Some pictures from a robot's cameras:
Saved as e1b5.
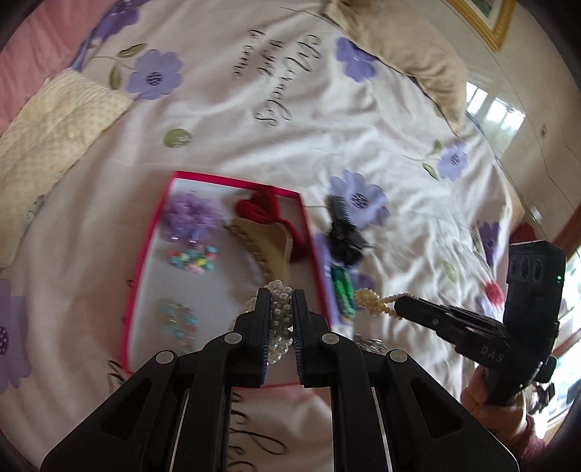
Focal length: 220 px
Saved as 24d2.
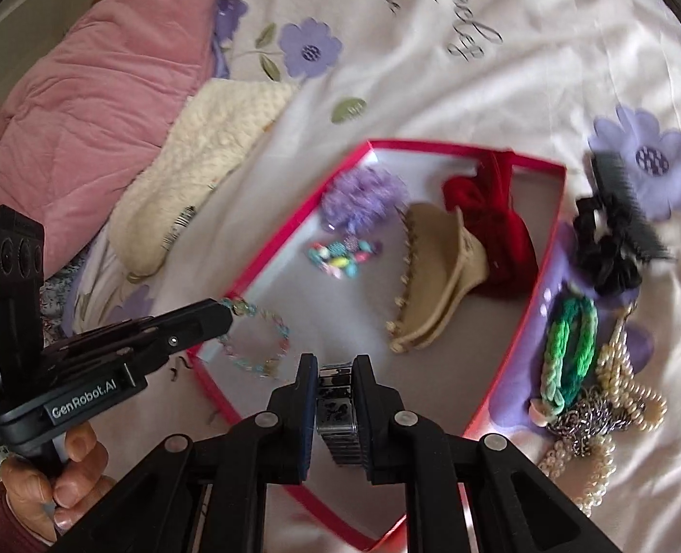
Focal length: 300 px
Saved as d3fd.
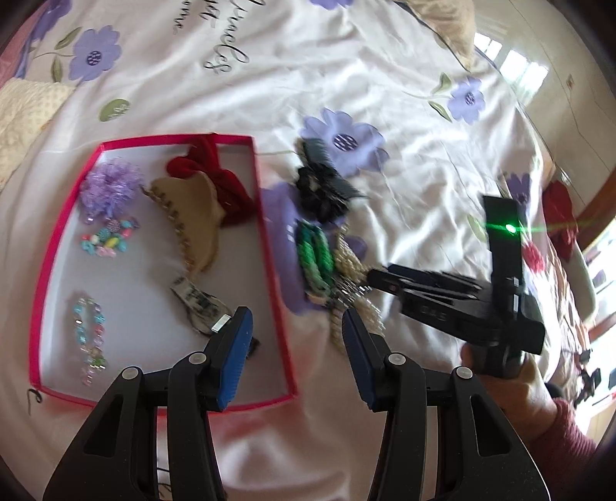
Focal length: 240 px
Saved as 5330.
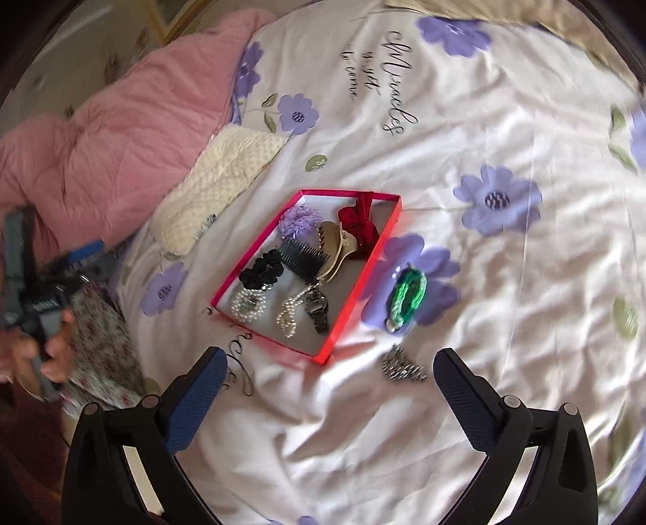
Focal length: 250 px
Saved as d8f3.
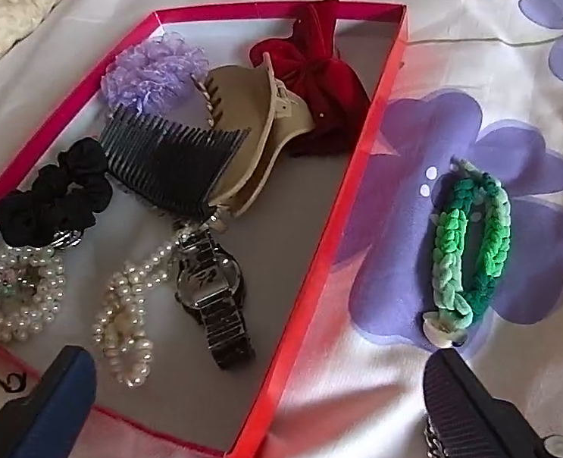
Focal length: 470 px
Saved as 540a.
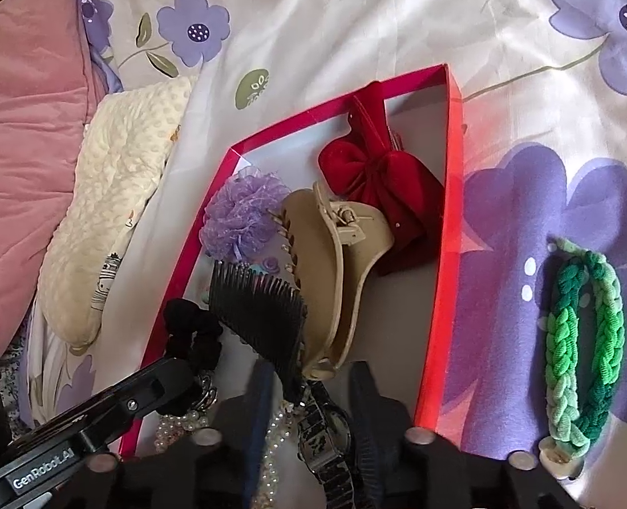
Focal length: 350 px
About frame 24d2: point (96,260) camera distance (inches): 19
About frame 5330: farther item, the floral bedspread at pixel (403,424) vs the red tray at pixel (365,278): red tray
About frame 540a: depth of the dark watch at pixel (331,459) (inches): 5
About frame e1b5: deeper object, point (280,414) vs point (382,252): point (382,252)
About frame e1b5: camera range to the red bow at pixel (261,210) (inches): 13
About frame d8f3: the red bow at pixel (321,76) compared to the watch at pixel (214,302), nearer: watch
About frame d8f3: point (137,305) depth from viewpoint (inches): 8
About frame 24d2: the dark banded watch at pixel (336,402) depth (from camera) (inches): 4
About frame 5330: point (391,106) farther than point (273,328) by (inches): 5
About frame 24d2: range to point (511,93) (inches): 10
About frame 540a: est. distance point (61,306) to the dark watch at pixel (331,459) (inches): 16
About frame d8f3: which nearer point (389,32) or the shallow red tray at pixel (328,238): shallow red tray at pixel (328,238)
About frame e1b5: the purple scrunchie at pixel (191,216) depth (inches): 10
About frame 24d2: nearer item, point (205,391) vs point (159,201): point (205,391)
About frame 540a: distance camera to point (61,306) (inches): 15
